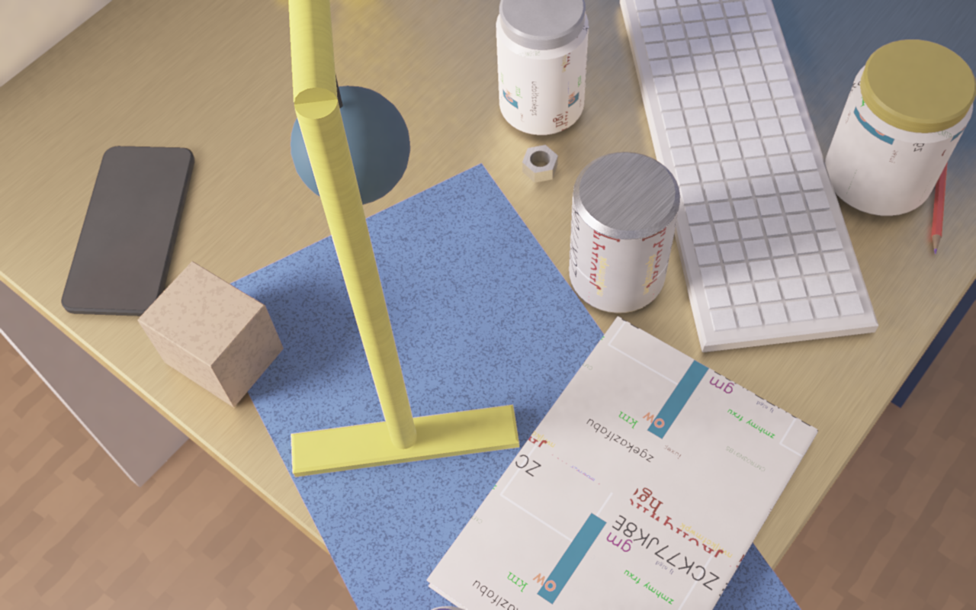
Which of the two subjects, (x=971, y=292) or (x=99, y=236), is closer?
(x=99, y=236)

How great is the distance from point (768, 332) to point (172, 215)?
47.6 centimetres

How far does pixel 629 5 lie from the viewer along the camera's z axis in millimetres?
979

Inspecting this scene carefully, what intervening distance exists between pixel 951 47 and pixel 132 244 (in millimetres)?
713

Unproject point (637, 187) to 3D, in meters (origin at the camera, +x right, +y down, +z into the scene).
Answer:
(0.103, -0.081, 0.763)

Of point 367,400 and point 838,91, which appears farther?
point 838,91

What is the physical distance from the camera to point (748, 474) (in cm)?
75.5

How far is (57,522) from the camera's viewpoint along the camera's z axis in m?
1.531

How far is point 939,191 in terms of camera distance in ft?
2.873

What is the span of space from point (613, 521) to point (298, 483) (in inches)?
8.76

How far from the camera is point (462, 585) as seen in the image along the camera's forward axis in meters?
0.725

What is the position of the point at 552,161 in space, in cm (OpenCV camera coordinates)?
(5.2, -11.7, 89.7)

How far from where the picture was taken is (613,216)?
2.468ft

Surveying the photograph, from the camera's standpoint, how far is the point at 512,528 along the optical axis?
0.743 m

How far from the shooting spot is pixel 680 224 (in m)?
0.861

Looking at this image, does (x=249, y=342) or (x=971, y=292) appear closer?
(x=249, y=342)

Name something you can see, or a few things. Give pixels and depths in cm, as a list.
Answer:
- jar (900, 126): 78.5 cm
- nut (540, 155): 90.9 cm

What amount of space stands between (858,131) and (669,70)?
0.184m
